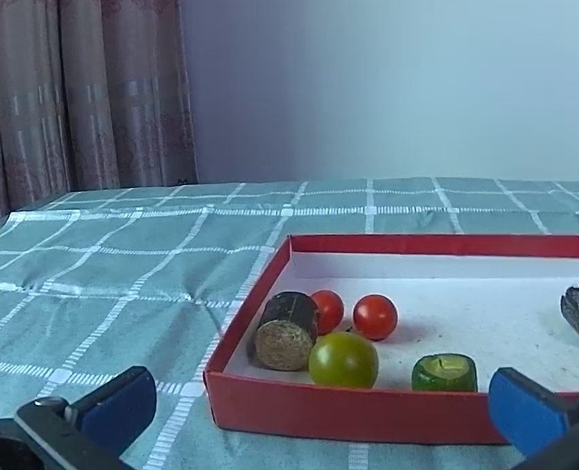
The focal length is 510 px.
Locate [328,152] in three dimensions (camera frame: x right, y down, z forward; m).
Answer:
(0.099, -0.209, 1.276)

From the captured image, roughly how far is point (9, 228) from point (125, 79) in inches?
28.88

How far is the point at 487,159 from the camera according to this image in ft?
3.668

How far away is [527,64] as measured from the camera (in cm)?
101.1

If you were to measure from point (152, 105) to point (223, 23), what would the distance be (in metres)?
0.290

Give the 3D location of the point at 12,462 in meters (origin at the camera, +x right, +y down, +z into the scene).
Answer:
(-0.056, 0.045, 0.083)

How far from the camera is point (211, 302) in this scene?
0.362 meters

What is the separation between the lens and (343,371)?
0.759 feet

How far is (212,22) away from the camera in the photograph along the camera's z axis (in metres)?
1.279

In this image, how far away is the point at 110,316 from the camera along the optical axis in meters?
0.348

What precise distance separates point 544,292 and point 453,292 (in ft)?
0.225

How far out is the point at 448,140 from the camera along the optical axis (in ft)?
3.748

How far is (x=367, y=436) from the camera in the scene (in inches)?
8.26

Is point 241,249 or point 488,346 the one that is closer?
point 488,346

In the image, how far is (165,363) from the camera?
0.287 meters

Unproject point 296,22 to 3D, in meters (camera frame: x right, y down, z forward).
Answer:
(0.011, -0.536, 1.197)

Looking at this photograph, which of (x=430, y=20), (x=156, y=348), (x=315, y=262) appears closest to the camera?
(x=156, y=348)

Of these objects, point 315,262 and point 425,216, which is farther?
point 425,216

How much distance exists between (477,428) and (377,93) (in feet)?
3.543

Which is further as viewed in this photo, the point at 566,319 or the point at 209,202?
the point at 209,202

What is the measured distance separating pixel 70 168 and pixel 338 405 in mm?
1018

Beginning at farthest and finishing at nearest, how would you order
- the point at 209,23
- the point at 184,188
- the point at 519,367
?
the point at 209,23
the point at 184,188
the point at 519,367

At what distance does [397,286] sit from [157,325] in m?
0.172
